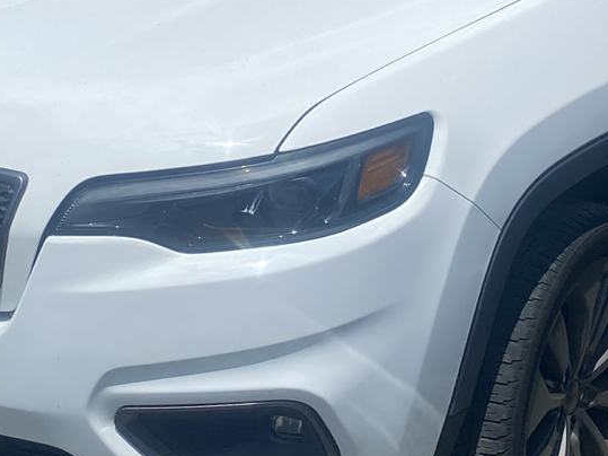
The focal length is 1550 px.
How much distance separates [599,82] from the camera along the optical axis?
2796 millimetres

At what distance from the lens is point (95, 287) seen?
7.76 ft

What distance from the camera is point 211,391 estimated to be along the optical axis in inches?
93.4

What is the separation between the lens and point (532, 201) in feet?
8.58

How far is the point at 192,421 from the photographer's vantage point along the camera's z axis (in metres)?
2.45

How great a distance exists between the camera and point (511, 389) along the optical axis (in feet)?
8.68

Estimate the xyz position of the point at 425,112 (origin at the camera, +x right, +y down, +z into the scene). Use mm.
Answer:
(195, -185, 2477)

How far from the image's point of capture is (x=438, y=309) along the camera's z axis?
245 cm

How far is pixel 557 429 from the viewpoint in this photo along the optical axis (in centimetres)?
291

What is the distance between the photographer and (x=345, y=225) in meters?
2.38

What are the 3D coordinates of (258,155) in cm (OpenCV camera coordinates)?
(-7, -11, 236)
